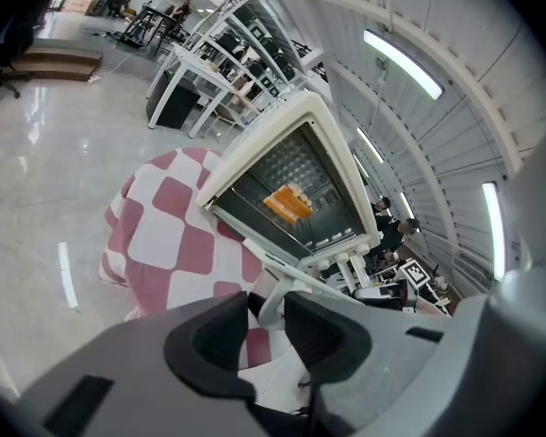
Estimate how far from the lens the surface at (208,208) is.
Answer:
10.0 inches
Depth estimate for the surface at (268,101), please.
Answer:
102.3 inches
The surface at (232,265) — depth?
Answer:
10.6 inches
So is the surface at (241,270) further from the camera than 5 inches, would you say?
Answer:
yes
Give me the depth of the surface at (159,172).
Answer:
8.8 inches
